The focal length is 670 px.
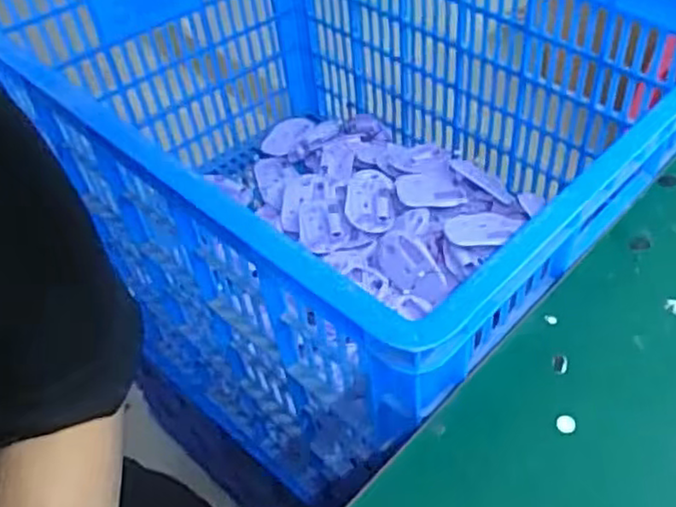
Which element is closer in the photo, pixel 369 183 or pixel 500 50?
pixel 500 50

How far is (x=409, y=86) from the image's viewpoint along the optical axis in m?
0.924

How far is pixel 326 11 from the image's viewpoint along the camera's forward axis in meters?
0.955

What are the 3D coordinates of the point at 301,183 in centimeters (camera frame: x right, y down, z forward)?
(-4.7, -9.9, 95.6)

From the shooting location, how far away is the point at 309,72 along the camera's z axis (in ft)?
3.444

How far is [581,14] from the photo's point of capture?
646 mm

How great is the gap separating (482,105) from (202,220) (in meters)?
0.498

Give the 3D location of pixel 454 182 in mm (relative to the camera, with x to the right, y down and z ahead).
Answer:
(153, -93, 861)

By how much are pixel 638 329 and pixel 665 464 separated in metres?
0.094

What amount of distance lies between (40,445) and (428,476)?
0.191 m

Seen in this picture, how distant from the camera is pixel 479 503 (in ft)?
1.172

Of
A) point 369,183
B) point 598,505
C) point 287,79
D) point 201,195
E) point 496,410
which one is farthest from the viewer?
point 287,79

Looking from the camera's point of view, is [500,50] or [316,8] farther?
[316,8]

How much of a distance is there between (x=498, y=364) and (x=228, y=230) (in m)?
0.186

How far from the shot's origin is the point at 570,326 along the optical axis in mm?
427

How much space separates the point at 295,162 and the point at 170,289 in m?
0.426

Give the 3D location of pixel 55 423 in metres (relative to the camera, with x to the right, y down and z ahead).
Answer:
(-0.133, 0.081, 0.359)

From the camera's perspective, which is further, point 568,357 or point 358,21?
point 358,21

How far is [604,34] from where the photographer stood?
638 millimetres

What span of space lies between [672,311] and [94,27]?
0.702m

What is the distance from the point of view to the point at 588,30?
649 mm

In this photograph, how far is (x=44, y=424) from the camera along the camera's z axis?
35.8cm

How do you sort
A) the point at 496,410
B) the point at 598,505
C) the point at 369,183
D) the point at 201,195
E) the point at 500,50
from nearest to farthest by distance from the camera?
the point at 598,505 → the point at 496,410 → the point at 201,195 → the point at 500,50 → the point at 369,183
